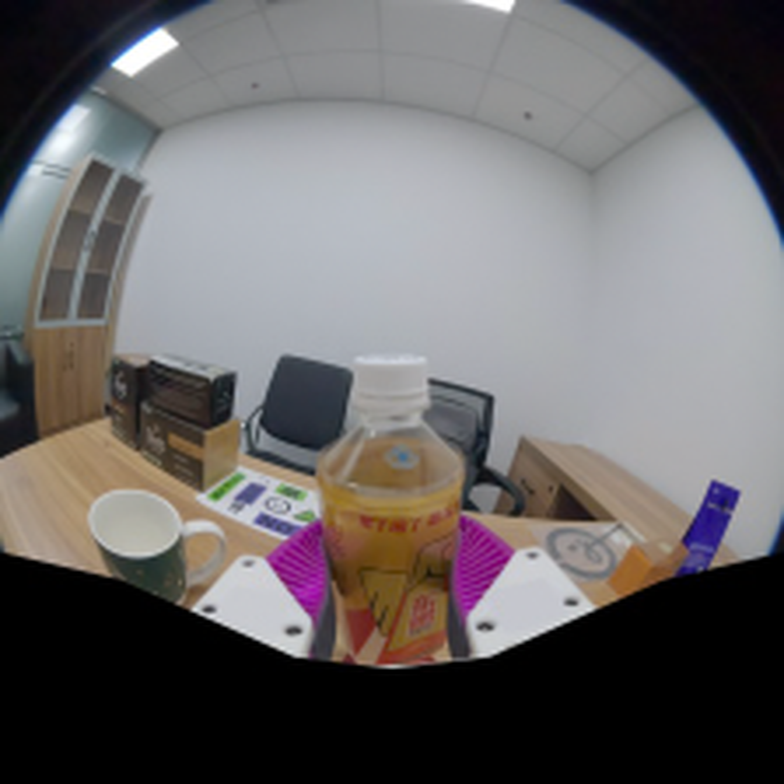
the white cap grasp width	2.5 centimetres
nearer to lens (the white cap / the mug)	The white cap
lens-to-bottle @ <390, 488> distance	9.1 centimetres
